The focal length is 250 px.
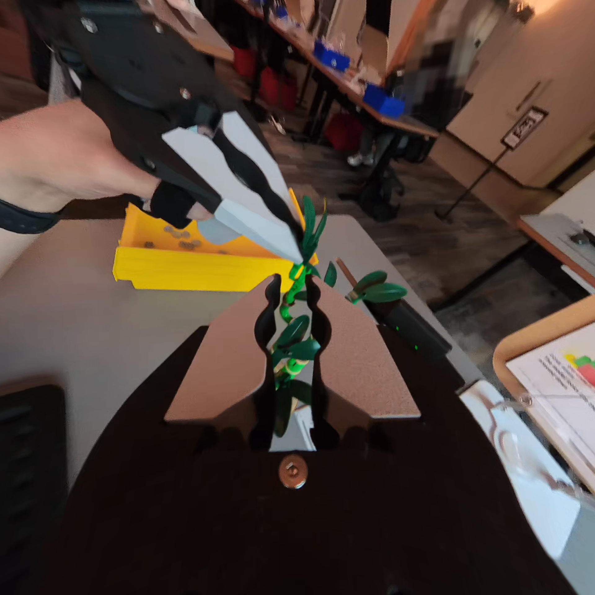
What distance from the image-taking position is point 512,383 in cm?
35.6

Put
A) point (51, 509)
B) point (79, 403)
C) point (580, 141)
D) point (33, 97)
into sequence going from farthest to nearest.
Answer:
point (580, 141) → point (33, 97) → point (79, 403) → point (51, 509)

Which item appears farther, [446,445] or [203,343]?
[203,343]

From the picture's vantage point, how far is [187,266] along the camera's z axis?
361 mm

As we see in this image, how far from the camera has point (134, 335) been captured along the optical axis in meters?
0.348

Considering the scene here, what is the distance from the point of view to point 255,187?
0.168 metres

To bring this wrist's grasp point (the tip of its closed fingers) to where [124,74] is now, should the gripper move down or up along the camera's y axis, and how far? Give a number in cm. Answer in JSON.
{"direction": "up", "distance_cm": 9.2}

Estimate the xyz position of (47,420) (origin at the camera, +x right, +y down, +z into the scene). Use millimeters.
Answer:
(-254, 125, 254)

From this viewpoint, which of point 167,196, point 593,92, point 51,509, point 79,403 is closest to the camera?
point 167,196

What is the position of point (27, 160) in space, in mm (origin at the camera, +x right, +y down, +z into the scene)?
(-154, -78, 142)

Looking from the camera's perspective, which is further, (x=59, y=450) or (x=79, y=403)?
(x=79, y=403)

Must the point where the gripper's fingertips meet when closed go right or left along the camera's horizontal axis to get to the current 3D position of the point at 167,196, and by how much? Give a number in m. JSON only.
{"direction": "left", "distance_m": 0.074}

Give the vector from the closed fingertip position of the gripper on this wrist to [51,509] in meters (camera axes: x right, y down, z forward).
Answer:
(-0.217, 0.201, 0.068)

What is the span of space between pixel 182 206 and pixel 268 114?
11.172 ft

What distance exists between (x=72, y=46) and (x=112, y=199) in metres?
1.479

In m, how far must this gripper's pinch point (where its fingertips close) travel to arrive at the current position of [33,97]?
2.713

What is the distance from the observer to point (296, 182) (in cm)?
224.5

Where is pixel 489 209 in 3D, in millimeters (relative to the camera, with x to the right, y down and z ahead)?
(2895, -1322, 3771)

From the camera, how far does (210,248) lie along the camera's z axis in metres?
0.488

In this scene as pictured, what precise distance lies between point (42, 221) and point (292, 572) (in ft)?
0.825

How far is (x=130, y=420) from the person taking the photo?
0.208 ft

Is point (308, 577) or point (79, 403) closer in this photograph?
point (308, 577)

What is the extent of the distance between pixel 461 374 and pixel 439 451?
0.570m

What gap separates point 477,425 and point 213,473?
0.206 ft

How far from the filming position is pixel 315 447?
340mm

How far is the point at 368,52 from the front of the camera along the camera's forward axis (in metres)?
1.904

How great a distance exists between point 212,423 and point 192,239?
18.98 inches
